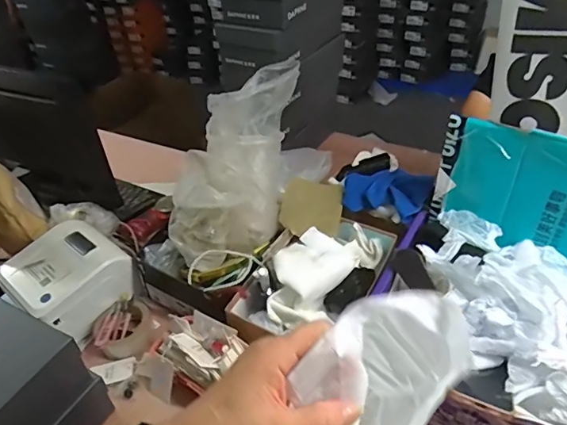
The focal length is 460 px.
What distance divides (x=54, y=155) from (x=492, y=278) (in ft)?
3.014

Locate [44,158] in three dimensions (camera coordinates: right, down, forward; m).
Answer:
(-0.542, -0.121, 1.021)

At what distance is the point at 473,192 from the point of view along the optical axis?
2.470 ft

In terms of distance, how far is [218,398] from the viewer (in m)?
0.279

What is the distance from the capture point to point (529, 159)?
2.212 ft

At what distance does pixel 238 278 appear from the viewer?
773mm

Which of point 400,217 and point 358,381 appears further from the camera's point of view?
point 400,217

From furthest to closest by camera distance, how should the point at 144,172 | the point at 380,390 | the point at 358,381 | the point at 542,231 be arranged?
1. the point at 144,172
2. the point at 542,231
3. the point at 380,390
4. the point at 358,381

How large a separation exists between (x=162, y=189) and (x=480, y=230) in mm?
760

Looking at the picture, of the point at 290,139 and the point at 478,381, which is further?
the point at 290,139

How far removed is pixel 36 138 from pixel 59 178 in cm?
13.1

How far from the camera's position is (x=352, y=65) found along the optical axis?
2.742 meters

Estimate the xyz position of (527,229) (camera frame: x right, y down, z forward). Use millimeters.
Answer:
(375, 26, 720)

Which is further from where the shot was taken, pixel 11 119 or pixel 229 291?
pixel 11 119

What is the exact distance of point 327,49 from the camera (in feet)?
3.628

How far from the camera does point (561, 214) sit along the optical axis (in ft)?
2.238

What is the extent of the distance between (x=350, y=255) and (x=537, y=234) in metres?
0.284

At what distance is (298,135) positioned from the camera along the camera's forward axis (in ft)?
4.112

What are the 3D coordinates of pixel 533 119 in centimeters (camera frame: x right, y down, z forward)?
(34.5, -12.9, 64.8)

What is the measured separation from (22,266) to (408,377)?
0.704 meters

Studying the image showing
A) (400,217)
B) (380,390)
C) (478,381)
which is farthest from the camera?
(400,217)

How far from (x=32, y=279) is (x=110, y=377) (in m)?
0.219

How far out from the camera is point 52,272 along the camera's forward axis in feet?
2.605
